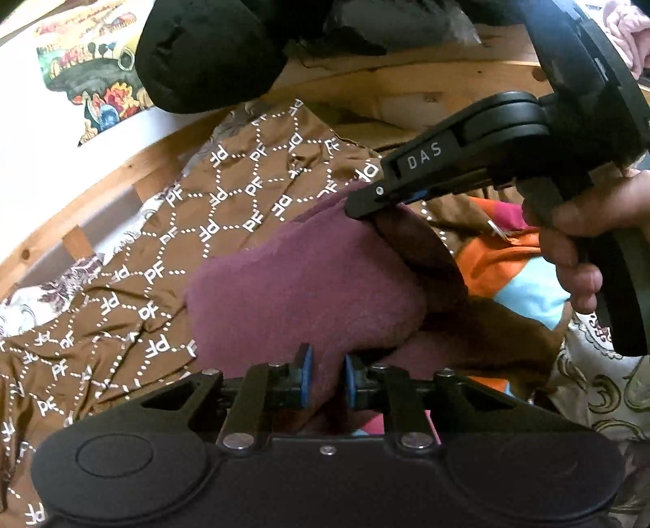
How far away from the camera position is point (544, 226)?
122 millimetres

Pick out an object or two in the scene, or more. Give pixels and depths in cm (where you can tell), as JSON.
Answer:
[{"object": "small maroon fleece garment", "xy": [309, 284]}, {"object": "patterned white cover", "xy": [601, 386]}, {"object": "wooden bed rail", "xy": [122, 171], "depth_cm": 46.9}]

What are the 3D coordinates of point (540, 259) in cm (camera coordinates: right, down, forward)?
(18.8, -1.8, 22.2)

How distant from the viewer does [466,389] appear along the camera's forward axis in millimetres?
83

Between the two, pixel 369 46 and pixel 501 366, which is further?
pixel 369 46

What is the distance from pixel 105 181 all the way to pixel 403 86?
0.58 meters

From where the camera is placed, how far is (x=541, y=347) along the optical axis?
0.18 m

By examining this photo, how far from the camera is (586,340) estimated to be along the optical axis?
17.3 cm

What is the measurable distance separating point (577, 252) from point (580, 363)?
12.2 cm

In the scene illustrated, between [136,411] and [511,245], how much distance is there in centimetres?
28.1

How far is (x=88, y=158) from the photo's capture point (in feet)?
1.46

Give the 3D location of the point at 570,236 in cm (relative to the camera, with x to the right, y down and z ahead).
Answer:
(11.4, -2.1, 10.9)

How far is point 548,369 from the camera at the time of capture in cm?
17.2

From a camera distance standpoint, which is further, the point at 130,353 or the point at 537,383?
the point at 130,353

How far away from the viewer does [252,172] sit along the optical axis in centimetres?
44.2

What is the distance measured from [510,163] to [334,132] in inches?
15.63

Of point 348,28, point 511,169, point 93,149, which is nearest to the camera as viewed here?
point 511,169

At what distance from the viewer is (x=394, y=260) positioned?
177 millimetres
